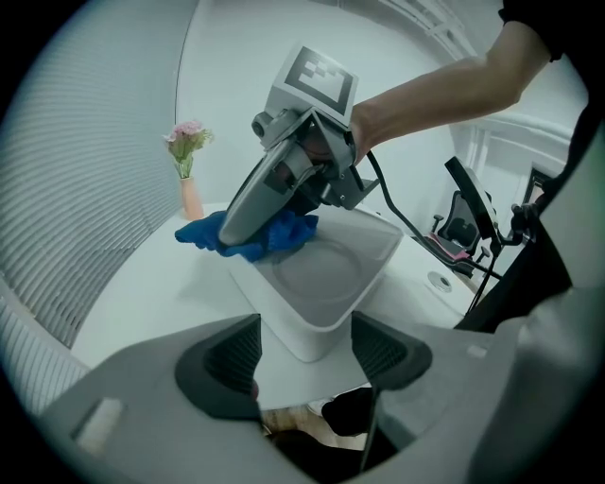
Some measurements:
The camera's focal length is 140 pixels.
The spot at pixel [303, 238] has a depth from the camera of 15.4 cm.
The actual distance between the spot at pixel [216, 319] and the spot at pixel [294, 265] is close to 13.2 cm.
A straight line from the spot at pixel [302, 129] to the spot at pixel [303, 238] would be 10.8 cm long.
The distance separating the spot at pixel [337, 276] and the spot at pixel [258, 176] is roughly 11.1 cm.
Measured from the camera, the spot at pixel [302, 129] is 10.7 cm away.
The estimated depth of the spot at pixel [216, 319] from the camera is 15.3 cm.
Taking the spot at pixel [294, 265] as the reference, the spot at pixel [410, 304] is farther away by 6.2 cm.
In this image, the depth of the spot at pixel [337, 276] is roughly 12.4 cm.
